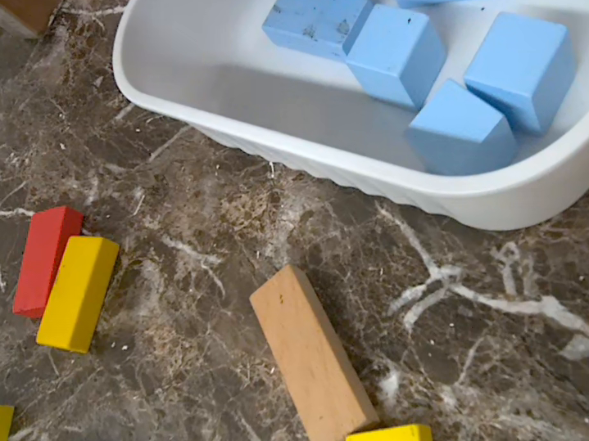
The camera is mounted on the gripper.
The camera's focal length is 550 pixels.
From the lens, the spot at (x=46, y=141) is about 41.9 cm away.
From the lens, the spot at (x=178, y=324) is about 29.1 cm away.
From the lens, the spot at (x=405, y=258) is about 23.5 cm away.
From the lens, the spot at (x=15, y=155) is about 43.4 cm away.
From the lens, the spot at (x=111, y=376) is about 30.3 cm away.
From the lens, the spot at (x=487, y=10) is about 25.3 cm away.
